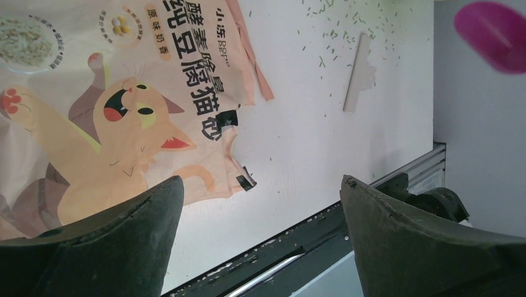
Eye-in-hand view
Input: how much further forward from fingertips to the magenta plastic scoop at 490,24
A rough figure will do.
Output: I'd say 0.25 metres.
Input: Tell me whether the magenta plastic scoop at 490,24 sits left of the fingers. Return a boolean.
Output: False
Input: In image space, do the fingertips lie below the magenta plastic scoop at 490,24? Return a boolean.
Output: True.
